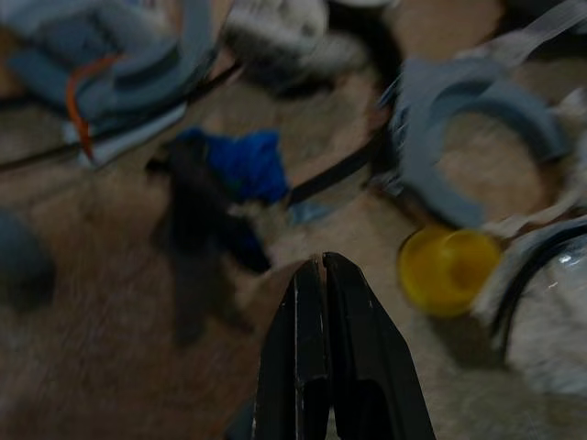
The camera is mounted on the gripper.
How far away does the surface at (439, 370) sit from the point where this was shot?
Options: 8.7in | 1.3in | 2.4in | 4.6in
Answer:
4.6in
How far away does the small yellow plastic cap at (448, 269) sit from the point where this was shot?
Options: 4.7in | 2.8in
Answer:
4.7in
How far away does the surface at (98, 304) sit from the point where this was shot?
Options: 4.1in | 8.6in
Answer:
4.1in
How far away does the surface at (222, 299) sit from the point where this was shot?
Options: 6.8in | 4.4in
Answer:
4.4in
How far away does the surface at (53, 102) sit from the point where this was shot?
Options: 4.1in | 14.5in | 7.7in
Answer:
4.1in
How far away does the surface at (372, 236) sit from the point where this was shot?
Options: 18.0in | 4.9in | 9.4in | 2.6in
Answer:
4.9in
